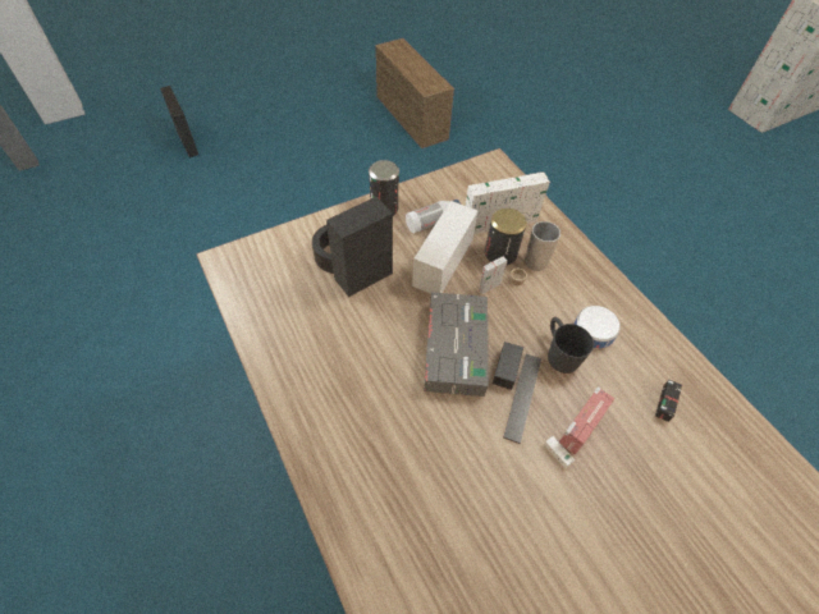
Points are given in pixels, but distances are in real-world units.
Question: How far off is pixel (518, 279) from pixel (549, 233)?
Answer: 12 centimeters

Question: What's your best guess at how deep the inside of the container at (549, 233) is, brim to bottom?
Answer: 9 centimeters

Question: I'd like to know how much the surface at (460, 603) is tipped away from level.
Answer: 0 deg

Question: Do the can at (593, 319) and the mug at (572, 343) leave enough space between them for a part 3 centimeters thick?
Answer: no

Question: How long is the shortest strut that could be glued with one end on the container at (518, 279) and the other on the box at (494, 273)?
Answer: 2 centimeters

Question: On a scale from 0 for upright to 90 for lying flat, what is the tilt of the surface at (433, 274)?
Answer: 1 deg

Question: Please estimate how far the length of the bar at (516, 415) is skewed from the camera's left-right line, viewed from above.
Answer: 70 deg

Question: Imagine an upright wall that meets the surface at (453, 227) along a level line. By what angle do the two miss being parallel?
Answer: 90 deg

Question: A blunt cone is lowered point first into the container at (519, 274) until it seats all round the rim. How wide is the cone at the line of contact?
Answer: 3 centimeters

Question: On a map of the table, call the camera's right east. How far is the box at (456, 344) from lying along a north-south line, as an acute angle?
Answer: 3 deg

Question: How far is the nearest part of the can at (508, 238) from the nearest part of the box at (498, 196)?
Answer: 4 centimeters

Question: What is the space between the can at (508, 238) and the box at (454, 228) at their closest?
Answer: 4 centimeters

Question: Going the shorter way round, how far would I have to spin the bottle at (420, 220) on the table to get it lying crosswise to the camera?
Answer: 29 deg

